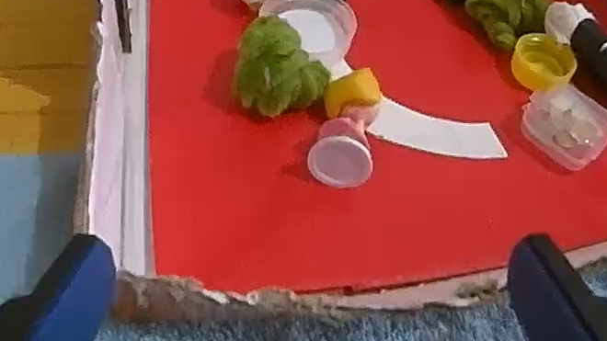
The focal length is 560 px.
- How wide is the green plush at (275, 75), for grasping purposes?
- approx. 2.9 centimetres
- Tell me how far into the scene the green plush at (275, 75) sits, measured from the camera.
- approx. 19.8 centimetres
